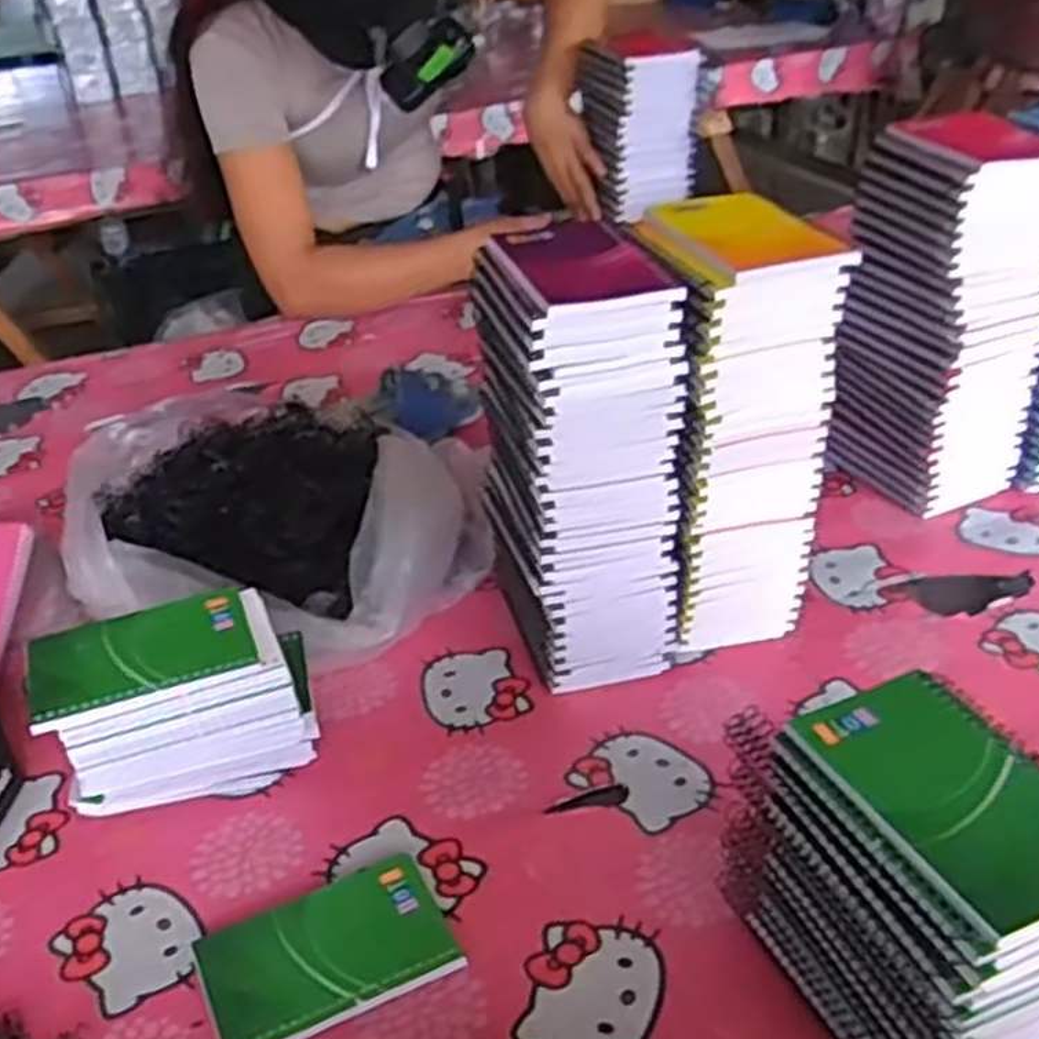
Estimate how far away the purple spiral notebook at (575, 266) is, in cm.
63.7
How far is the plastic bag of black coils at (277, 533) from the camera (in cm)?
86.0
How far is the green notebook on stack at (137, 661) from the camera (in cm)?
63.8
